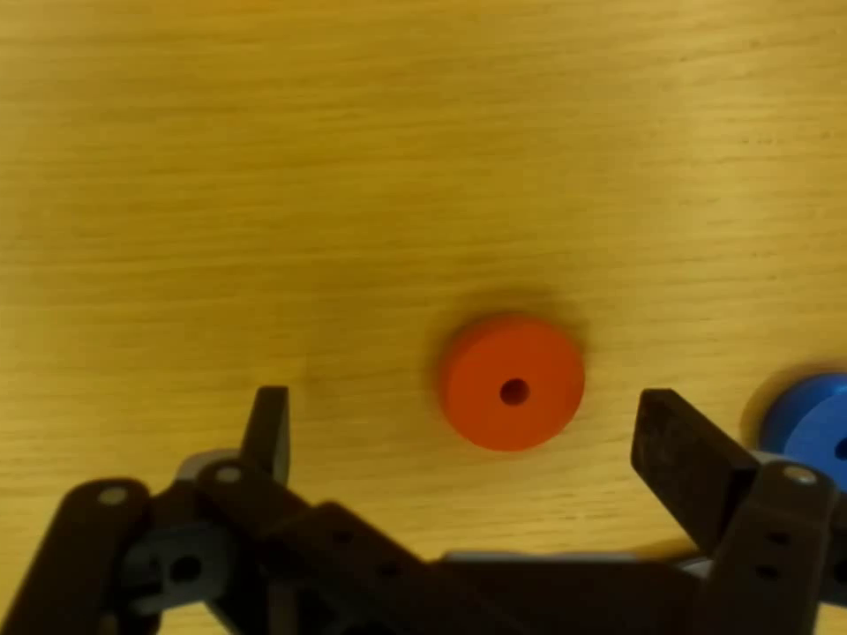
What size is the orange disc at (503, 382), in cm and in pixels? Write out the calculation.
Physical span ≈ 3.7 cm
Edges: (440, 382), (583, 382)
Span in the image = 583 - 440 = 143 px
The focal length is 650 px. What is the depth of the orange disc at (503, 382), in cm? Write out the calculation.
Distance from the camera = focal length * physical span / span in the image = 650 * 3.7 / 143 = 16.8 cm
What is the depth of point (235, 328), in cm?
16.7
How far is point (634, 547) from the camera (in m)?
0.195
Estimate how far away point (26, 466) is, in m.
0.177
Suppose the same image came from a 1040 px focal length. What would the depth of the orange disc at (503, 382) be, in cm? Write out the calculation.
Distance from the camera = focal length * physical span / span in the image = 1040 * 3.7 / 143 = 26.9 cm
